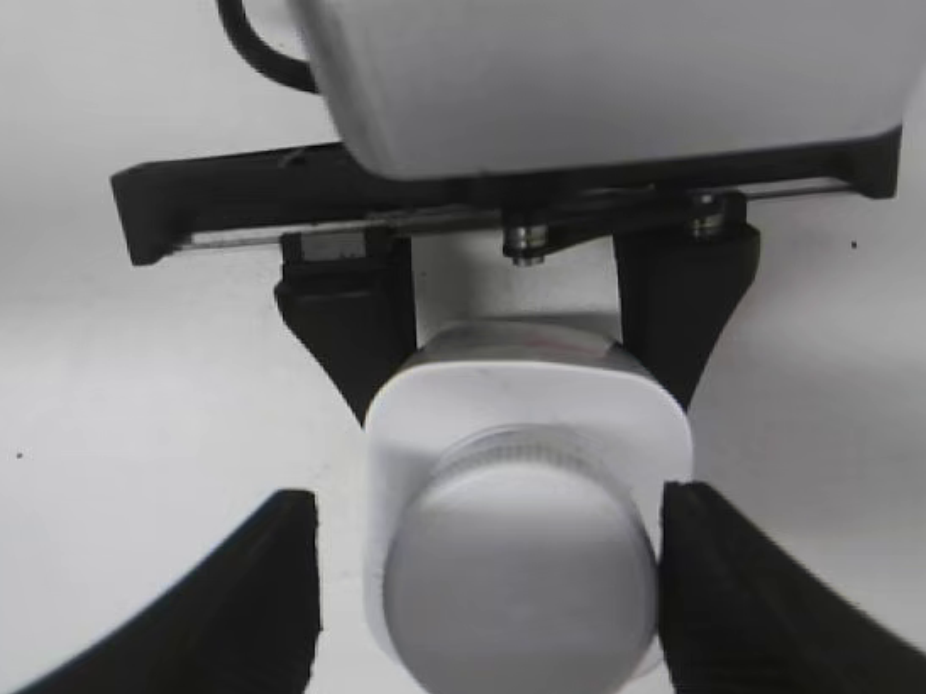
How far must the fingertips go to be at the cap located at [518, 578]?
1.2 centimeters
